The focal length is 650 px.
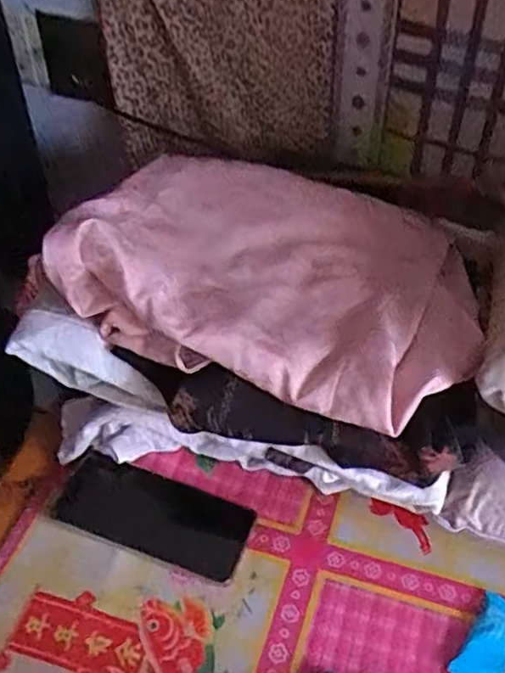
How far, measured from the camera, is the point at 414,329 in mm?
535

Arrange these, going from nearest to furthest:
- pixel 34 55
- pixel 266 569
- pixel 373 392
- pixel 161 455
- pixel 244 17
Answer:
pixel 373 392 → pixel 266 569 → pixel 161 455 → pixel 244 17 → pixel 34 55

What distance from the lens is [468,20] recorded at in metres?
0.685

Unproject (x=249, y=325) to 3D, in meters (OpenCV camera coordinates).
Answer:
(-0.001, -0.006, 0.530)

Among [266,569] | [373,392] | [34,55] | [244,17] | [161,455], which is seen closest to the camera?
[373,392]

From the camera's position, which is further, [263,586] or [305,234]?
[305,234]

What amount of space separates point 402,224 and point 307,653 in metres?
0.401

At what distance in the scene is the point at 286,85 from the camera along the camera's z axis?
0.788 metres

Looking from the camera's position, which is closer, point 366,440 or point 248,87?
point 366,440

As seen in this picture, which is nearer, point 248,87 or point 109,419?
point 109,419

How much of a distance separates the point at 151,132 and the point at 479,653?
2.183ft

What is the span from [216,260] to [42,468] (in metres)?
0.249

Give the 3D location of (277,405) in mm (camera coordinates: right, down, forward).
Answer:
(20, 55, 512)

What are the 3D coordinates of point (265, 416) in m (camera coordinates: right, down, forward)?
(0.010, 0.064, 0.514)

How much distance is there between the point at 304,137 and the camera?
32.22 inches

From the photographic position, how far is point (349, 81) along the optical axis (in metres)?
0.758

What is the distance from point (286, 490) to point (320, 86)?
455 mm

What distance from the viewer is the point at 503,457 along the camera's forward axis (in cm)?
52.0

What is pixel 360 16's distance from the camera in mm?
712

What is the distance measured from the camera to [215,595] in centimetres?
52.1

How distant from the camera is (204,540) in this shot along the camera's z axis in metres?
0.630

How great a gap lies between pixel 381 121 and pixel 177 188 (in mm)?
278

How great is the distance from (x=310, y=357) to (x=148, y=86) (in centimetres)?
46.7
